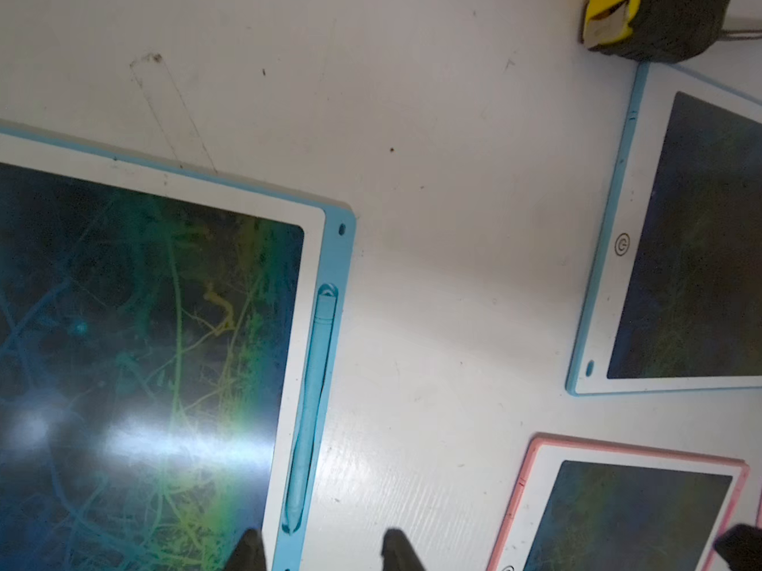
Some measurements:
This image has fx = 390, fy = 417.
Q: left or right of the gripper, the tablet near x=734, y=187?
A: Right.
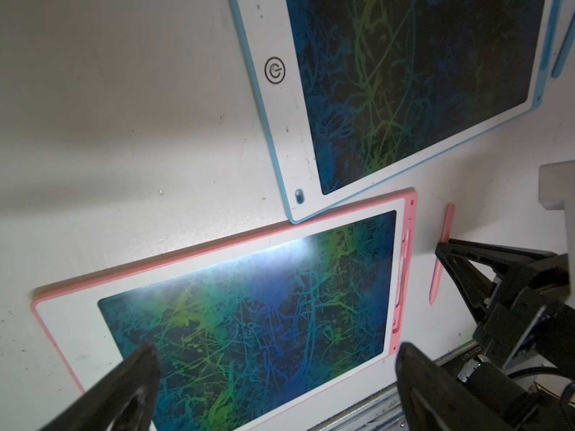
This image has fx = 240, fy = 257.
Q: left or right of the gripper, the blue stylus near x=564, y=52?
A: Right.
